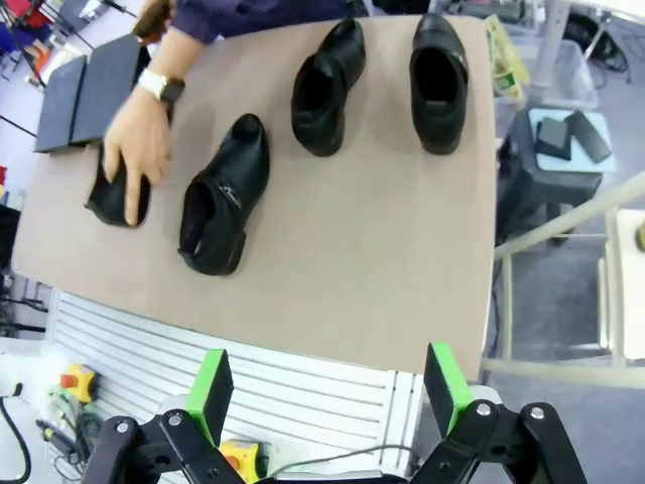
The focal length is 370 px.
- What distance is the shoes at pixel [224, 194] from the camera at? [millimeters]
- Roughly 501 millimeters
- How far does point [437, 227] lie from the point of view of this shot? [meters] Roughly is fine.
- Roughly 0.48 meters
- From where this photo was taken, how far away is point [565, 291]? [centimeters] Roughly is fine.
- Roughly 115 centimeters
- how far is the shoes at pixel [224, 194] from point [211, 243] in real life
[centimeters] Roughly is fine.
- Roughly 7 centimeters
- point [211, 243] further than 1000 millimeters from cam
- No
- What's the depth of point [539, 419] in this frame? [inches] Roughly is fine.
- Roughly 3 inches
